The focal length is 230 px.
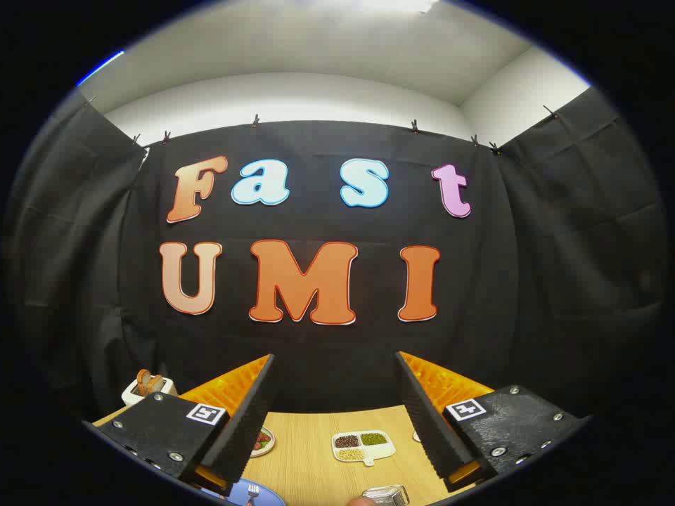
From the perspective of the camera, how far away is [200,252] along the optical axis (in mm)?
741

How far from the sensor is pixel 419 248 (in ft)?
2.604

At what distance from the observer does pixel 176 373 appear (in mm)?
667

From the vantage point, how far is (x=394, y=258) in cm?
78.0

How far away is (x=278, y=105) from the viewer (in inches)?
44.19

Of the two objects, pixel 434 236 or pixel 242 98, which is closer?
pixel 434 236

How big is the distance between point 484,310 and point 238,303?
0.939 meters

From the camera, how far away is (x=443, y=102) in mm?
1321

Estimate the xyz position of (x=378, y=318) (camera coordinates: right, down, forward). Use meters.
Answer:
(0.139, 0.253, 0.739)

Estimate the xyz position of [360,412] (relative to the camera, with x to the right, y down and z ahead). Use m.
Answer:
(0.078, 0.601, 0.580)

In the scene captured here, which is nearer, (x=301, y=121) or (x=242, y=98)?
(x=301, y=121)

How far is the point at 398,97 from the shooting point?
1259 mm

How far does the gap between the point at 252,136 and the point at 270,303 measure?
2.647 feet

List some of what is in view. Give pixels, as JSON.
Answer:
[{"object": "white toaster", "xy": [140, 393]}, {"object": "wooden table", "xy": [308, 457]}, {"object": "blue plate", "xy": [244, 494]}, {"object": "wire cutlery holder", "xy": [387, 495]}, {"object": "white divided dish", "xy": [363, 448]}]

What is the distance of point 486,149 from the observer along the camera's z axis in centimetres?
92.8

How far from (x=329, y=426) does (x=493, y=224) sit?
1080mm

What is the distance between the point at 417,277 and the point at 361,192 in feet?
1.342
